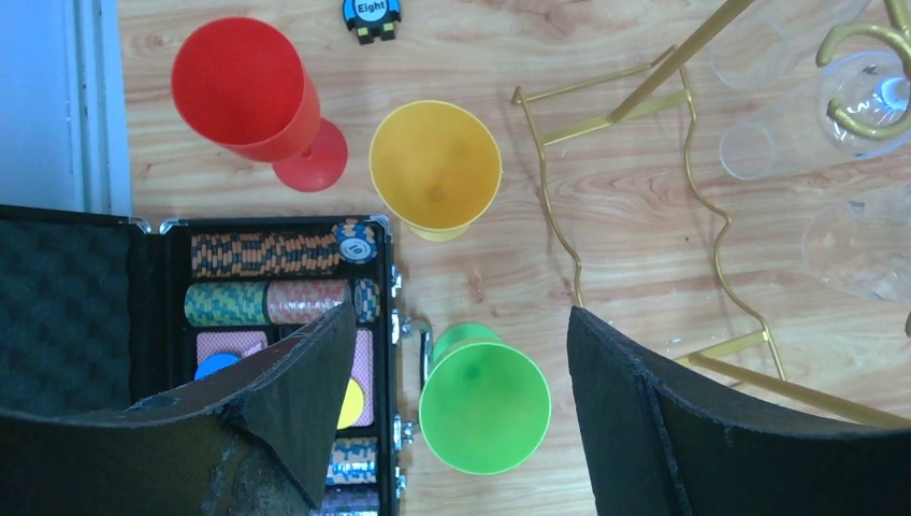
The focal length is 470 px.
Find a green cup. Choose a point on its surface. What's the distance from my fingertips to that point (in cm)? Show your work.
Where the fingertips would meet: at (459, 317), depth ≈ 14.9 cm
Green cup: at (485, 395), depth ≈ 33.8 cm
Ahead = object depth - fingertip depth = 33.8 - 14.9 = 18.9 cm
Right of the fingertips ≈ 1.7 cm
Down from the fingertips ≈ 7.9 cm
Distance = √(ahead² + right² + down²) = √(18.9² + 1.7² + 7.9²) = 20.6 cm
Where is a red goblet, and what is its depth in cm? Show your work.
Position in the image: (242, 86)
Edge pixels: (236, 153), (295, 51)
Size in pixels = √((295 - 236)² + (153 - 51)²) = 118 px
Actual size ≈ 7.8 cm
Depth = focal length · actual size / size in pixels = 470 · 7.8 / 118 = 31.1 cm
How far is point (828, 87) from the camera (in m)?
0.26
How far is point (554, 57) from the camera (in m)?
0.47
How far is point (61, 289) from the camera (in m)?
0.35
